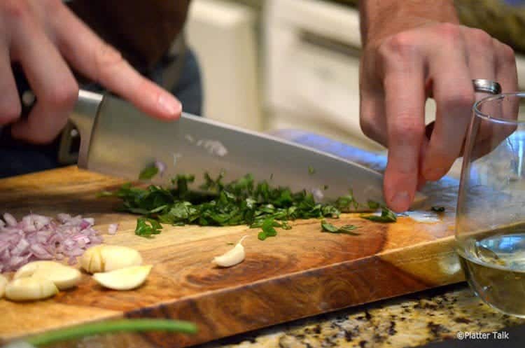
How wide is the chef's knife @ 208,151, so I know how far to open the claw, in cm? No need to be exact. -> about 4 cm
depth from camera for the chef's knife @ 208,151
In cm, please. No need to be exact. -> about 74 cm
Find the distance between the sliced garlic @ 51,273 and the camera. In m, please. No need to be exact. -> about 0.60 m
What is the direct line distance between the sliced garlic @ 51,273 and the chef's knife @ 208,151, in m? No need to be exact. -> about 0.16 m
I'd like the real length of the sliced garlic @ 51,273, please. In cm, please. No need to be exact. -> about 3 cm
